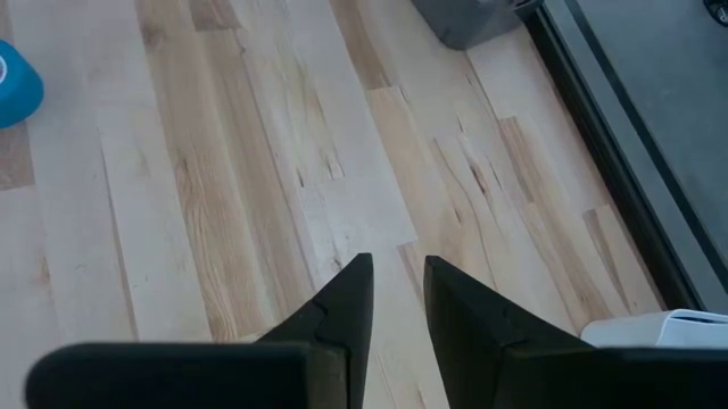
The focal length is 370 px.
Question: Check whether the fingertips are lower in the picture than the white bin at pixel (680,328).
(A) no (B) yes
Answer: A

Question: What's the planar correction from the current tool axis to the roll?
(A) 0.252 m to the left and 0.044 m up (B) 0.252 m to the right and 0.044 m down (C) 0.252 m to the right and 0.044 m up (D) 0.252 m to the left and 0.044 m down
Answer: A

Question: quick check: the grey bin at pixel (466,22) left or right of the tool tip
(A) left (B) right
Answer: B

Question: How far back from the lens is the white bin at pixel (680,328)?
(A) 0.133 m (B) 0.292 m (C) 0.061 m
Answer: B

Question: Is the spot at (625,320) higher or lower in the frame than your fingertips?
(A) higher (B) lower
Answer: B

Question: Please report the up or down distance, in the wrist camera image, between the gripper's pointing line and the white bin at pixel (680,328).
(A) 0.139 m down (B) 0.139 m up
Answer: A

